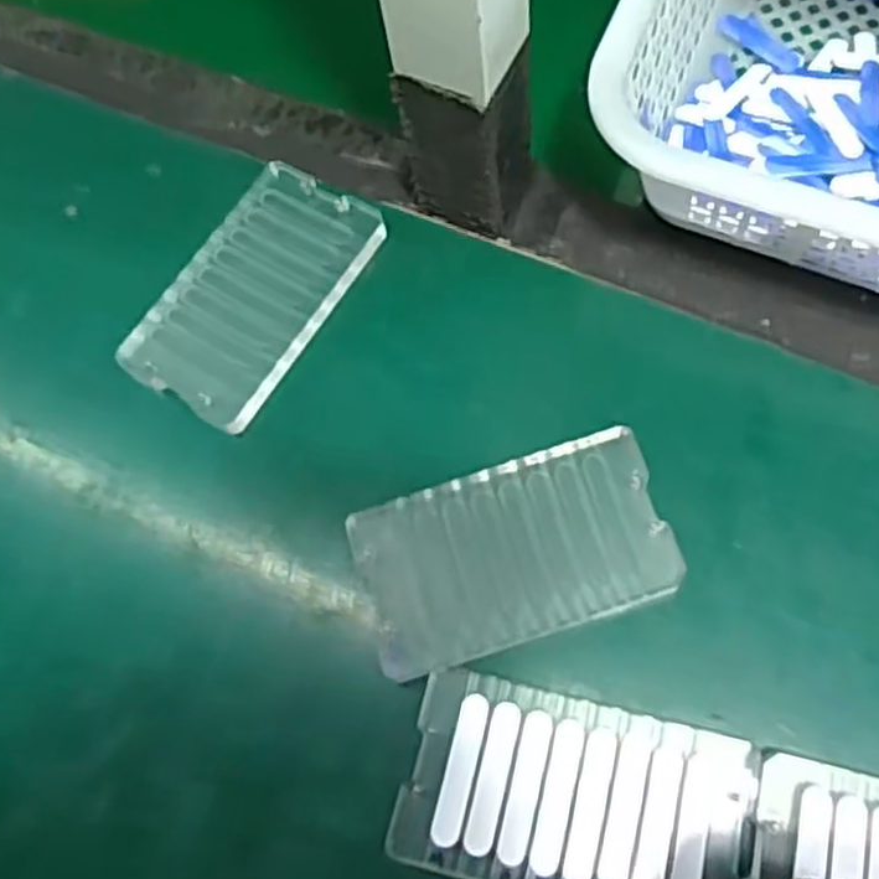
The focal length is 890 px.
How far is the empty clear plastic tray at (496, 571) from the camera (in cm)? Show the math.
Edge pixels: (375, 624), (670, 526)
Real size ~ 12.4 cm
Size in pixels = sqrt((670 - 375)**2 + (624 - 526)**2) = 311 px
Distance from the camera = focal length * real size / size in pixels = 890 * 12.4 / 311 = 35.5 cm
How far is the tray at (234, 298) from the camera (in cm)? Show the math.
Edge pixels: (330, 188), (175, 398)
Real size ~ 12.0 cm
Size in pixels = sqrt((330 - 175)**2 + (398 - 188)**2) = 261 px
Distance from the camera = focal length * real size / size in pixels = 890 * 12.0 / 261 = 40.9 cm
